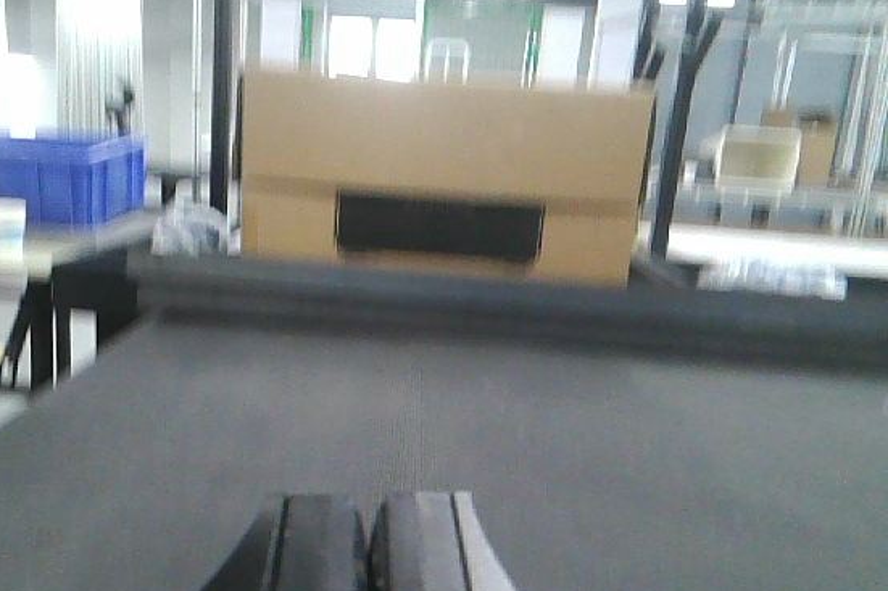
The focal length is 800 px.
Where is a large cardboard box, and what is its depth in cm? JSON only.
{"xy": [563, 153], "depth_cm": 90.2}
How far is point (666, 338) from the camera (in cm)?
92.0
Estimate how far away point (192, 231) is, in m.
1.456
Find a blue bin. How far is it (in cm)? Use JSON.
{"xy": [76, 184], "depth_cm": 149.9}
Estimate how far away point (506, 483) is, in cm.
56.7
